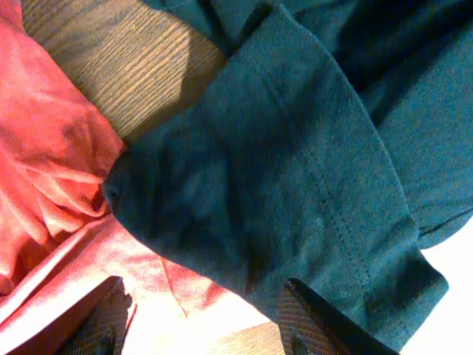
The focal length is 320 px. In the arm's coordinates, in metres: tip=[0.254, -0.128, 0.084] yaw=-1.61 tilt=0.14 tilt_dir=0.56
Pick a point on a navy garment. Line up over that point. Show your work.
Navy garment: pixel (317, 173)
Going straight down, the gripper lands at: (213, 200)
Offset right in the image ≈ 0.047 m
Offset up in the image ≈ 0.020 m
Image right, in the arm's axes = (cos(yaw), sin(yaw)) = (cos(-1.61), sin(-1.61)) = (-0.039, -0.999)
Image up, in the arm's axes = (-sin(yaw), cos(yaw)) = (0.999, -0.039)
Move = offset right · image right + offset up · image up = 0.047 · (-0.039, -0.999) + 0.020 · (0.999, -0.039) = (0.018, -0.048) m
Goal = tip + move = (0.254, -0.128) + (0.018, -0.048) = (0.272, -0.176) m
Distance to move = √(0.018² + (-0.048)²) = 0.051 m
Lined up to begin with (within 0.02 m)? 0.051 ≥ 0.02, so no
